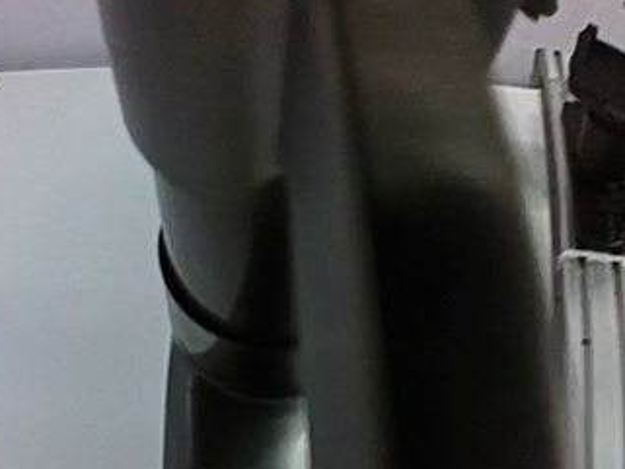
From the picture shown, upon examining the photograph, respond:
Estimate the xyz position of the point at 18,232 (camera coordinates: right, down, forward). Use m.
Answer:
(-0.287, -0.006, 0.607)

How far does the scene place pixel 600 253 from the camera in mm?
518

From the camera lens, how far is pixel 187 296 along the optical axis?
7.7 cm

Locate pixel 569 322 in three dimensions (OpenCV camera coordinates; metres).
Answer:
(0.198, 0.064, 0.482)

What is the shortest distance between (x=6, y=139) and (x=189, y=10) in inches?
29.96

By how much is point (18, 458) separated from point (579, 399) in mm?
412

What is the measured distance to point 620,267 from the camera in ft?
1.680

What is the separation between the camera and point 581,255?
20.54 inches

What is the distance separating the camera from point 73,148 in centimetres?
69.2

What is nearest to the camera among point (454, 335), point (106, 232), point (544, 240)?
point (454, 335)

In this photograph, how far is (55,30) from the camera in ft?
2.657

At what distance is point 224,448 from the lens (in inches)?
3.14

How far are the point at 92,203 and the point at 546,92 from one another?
0.487 m

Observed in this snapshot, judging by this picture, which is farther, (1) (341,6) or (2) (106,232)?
(2) (106,232)

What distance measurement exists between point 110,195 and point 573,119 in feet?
1.519

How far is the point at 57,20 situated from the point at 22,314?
447 mm

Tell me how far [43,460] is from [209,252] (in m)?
0.442

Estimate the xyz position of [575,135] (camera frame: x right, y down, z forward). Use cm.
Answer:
(25.2, -9.9, 60.3)

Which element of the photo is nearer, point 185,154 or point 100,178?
point 185,154

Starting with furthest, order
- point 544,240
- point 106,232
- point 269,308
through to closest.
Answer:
point 106,232, point 544,240, point 269,308

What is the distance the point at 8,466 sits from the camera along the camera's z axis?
0.434 meters

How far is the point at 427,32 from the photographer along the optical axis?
1.84 inches

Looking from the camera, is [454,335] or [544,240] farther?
[544,240]
